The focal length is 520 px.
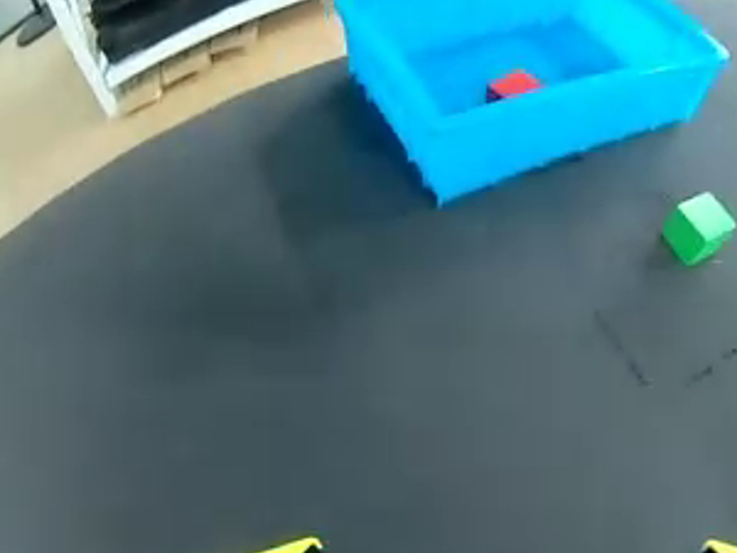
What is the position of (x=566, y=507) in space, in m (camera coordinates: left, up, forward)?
(-0.091, -0.110, 0.216)

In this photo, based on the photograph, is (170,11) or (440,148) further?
(170,11)

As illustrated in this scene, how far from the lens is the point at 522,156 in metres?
0.300

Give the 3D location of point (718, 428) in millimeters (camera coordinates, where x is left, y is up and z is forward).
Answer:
(-183, -78, 219)

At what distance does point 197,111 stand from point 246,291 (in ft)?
4.599

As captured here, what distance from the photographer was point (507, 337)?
0.869 ft

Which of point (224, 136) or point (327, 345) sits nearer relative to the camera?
point (327, 345)

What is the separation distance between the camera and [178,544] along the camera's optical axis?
0.236 m

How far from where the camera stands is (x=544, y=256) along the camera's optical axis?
28.6cm

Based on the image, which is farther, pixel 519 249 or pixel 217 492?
pixel 519 249

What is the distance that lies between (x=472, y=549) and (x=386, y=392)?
0.090m

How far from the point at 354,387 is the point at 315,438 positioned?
3.4cm

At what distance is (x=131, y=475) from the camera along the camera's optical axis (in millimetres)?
259

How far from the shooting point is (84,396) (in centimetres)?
28.8

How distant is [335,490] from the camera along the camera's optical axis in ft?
0.785

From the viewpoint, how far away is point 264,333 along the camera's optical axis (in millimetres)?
289

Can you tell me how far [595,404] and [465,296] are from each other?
0.092 m

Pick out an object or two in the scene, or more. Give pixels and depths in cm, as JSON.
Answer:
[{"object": "blue plastic box", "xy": [563, 133], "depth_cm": 29.6}]
